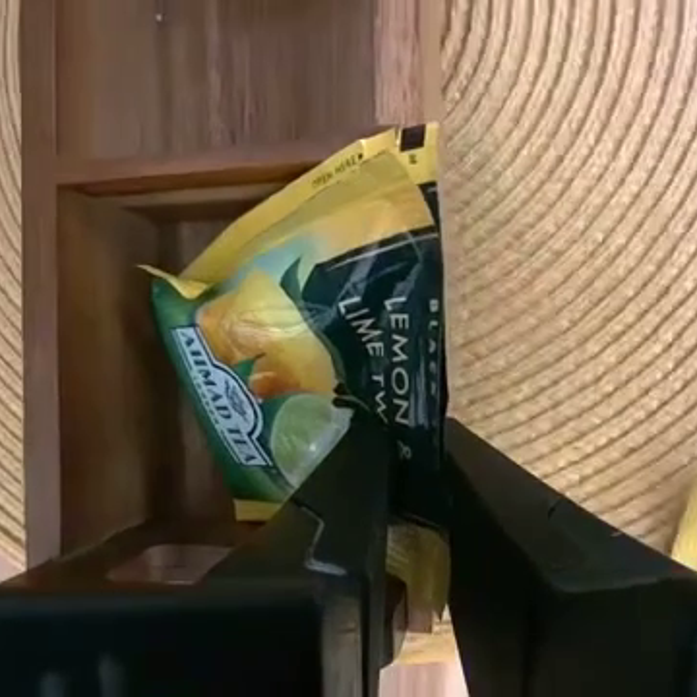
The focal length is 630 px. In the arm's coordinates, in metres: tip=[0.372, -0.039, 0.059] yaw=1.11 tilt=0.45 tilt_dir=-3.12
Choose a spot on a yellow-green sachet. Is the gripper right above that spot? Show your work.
Yellow-green sachet: pixel (306, 349)
Going straight down, the gripper lands at: (449, 424)
Offset right in the image ≈ -0.018 m
Offset up in the image ≈ 0.018 m
Image right, in the arm's axes = (cos(yaw), sin(yaw)) = (cos(1.11), sin(1.11)) = (0.445, 0.896)
Image up, in the arm's axes = (-sin(yaw), cos(yaw)) = (-0.896, 0.445)
Move = offset right * image right + offset up * image up = -0.018 * (0.445, 0.896) + 0.018 * (-0.896, 0.445) = (-0.024, -0.008) m
New position = tip + move = (0.372, -0.039) + (-0.024, -0.008) = (0.348, -0.047) m
Length of the move = sqrt((-0.024)^2 + (-0.008)^2) = 0.025 m
Lined up (within 0.02 m)? 0.025 >= 0.02, so no
